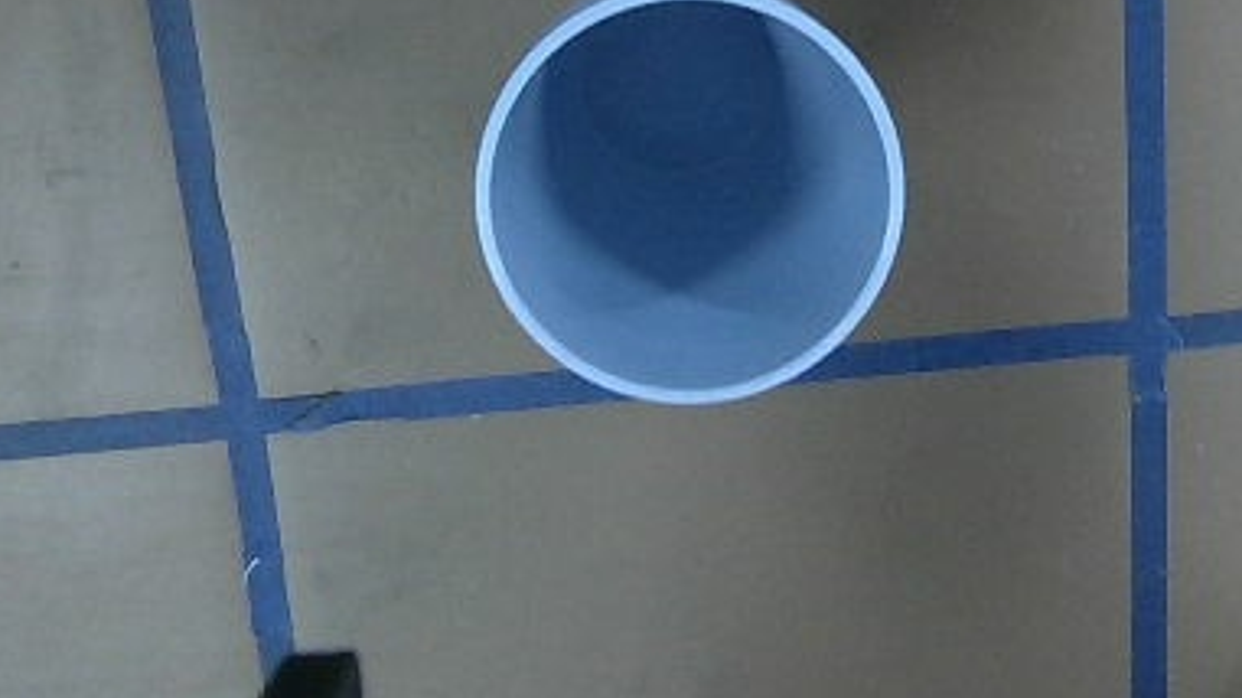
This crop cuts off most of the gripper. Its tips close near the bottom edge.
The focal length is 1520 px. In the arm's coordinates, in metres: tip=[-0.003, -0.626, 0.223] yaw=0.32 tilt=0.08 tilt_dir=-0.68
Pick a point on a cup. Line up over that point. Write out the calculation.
Cup: pixel (692, 184)
Spot straight below the gripper: (722, 235)
Gap right in the picture ≈ -0.005 m
Gap up in the picture ≈ 0.006 m
Picture right, in the arm's axes = (cos(yaw), sin(yaw)) = (cos(0.32), sin(0.32)) = (0.949, 0.315)
Picture up, in the arm's axes = (-sin(yaw), cos(yaw)) = (-0.315, 0.949)
Move = gap right · picture right + gap up · picture up = -0.005 · (0.949, 0.315) + 0.006 · (-0.315, 0.949) = (-0.007, 0.004) m
Target = tip + move = (-0.003, -0.626) + (-0.007, 0.004) = (-0.010, -0.622) m
Distance to move = √((-0.007)² + 0.004²) = 0.008 m
Lined up already (within 0.02 m)? 0.008 < 0.02, so yes
